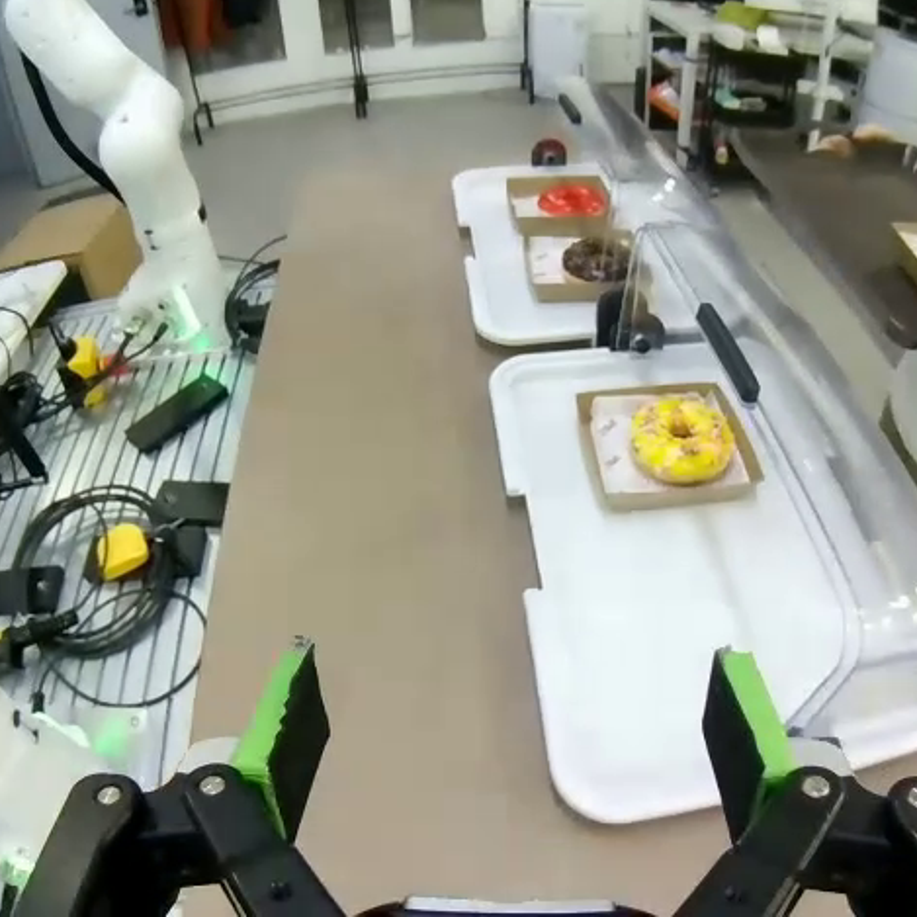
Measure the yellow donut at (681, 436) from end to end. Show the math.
Actual span: about 9.3 cm
Endpoints: (632, 439), (734, 439)
Span in pixels = 734 - 632 = 102 px
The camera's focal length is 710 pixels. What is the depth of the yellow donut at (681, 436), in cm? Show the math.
Distance from the camera = focal length * actual span / span in pixels = 710 * 9.3 / 102 = 64.7 cm
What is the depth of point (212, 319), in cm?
104.5
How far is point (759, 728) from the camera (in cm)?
10.5
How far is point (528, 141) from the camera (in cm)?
335.0
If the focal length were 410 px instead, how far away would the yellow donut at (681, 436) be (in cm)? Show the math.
Distance from the camera = focal length * actual span / span in pixels = 410 * 9.3 / 102 = 37.4 cm
